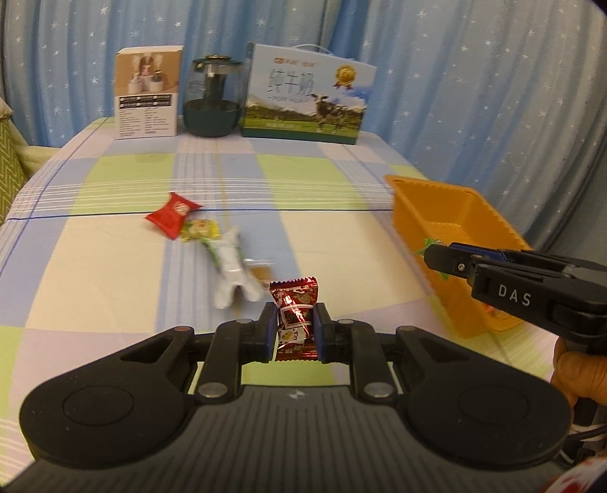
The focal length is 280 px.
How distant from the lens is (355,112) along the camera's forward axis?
59.5 cm

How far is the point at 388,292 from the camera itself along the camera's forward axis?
306 millimetres

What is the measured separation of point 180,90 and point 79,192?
28.8 centimetres

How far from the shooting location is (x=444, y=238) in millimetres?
416

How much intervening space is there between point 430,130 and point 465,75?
23.3 centimetres

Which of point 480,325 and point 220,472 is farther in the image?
point 480,325

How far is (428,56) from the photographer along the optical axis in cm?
64.8

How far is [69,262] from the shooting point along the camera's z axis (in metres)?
0.240

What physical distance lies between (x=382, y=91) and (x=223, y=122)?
51.0 cm

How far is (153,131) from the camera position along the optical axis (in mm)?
493

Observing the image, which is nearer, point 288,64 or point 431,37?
point 288,64

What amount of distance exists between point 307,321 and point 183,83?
54.1 cm

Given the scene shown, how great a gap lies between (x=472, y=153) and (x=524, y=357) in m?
0.863

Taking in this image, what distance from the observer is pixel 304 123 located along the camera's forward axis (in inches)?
22.85

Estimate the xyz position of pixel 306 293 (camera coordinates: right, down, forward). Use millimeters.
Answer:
(6, 30, 157)

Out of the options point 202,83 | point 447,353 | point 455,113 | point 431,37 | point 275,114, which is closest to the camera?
point 447,353

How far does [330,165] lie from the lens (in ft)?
1.740

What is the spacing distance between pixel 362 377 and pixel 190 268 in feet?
0.810

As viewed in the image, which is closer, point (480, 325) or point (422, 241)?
point (480, 325)

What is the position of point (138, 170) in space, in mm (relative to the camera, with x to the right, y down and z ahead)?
(-253, -112, 395)

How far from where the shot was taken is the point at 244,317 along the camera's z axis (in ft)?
0.818

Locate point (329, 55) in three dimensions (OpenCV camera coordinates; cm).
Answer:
(6.7, -38.2, 49.4)

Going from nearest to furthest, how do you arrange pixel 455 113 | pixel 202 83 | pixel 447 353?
pixel 447 353
pixel 202 83
pixel 455 113
